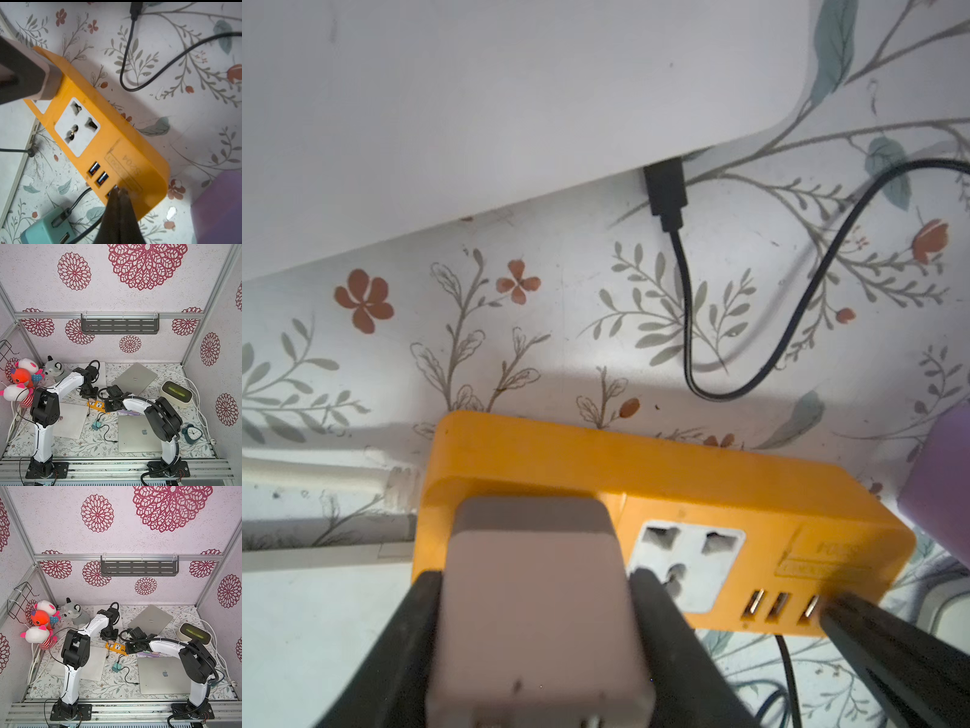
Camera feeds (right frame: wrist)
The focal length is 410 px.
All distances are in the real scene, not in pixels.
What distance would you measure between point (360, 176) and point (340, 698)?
0.310 feet

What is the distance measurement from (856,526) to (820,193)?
0.297 ft

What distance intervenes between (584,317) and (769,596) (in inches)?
3.96

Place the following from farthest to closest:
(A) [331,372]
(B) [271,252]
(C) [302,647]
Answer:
1. (C) [302,647]
2. (A) [331,372]
3. (B) [271,252]

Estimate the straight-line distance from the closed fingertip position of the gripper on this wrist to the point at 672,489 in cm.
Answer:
4.2

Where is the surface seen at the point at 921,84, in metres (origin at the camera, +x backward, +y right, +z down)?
(-0.116, 0.079, -0.067)

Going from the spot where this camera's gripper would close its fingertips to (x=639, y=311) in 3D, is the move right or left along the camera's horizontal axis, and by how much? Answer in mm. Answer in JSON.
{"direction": "right", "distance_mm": 23}

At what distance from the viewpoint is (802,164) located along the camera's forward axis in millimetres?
117

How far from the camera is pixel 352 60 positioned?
78 millimetres

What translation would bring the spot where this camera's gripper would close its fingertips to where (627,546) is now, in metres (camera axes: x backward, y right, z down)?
(-0.024, 0.019, -0.001)

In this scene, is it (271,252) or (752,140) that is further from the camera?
(752,140)

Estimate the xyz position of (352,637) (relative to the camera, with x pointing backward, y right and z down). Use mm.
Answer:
(-140, -94, 95)

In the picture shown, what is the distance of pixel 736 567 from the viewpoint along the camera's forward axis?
0.13 m

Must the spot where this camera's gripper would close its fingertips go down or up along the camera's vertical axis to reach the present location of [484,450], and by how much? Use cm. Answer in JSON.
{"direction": "up", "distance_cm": 2.6}

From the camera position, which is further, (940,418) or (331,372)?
(940,418)

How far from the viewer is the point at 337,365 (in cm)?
11.1

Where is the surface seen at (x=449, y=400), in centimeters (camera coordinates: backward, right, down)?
(-12.3, -5.0, 1.1)

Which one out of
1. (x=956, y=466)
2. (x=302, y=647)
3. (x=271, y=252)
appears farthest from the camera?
(x=956, y=466)

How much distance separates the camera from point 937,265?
0.14 metres

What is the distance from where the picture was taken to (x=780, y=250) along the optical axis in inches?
4.93

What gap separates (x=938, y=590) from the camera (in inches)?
7.79

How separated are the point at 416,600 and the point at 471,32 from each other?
0.11 metres

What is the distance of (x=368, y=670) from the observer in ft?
0.20

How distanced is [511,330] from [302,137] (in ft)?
0.21

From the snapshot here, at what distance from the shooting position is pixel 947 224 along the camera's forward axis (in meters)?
0.13

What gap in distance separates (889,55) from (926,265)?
0.184 feet

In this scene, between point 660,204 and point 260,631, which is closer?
point 660,204
